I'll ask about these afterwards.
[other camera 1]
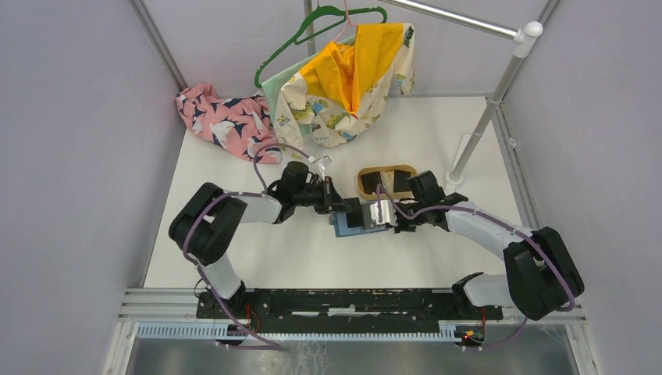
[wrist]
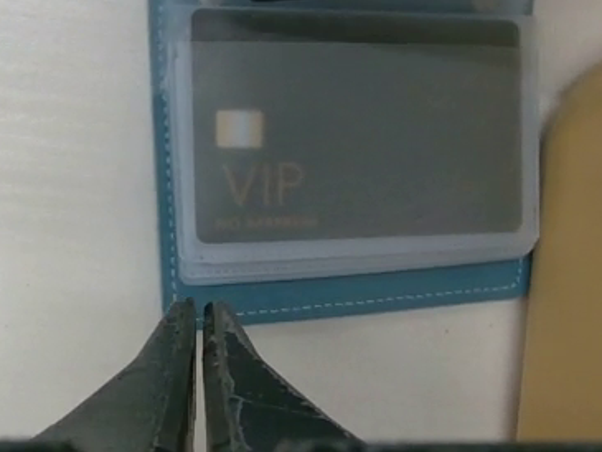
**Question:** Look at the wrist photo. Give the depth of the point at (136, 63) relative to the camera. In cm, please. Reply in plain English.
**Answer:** In camera coordinates, the point at (136, 63) has a depth of 16.6 cm.

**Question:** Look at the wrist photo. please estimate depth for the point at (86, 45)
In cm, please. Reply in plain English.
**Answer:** The distance between the lens and the point at (86, 45) is 16.2 cm.

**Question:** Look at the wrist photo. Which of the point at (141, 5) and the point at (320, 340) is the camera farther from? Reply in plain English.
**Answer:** Looking at the point at (141, 5) and the point at (320, 340), the one further back is the point at (320, 340).

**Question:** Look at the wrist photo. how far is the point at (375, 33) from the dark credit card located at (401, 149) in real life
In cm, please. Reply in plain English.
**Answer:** The distance separating the dark credit card located at (401, 149) and the point at (375, 33) is roughly 2.8 cm.

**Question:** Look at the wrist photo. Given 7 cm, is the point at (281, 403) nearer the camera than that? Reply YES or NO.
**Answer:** NO.

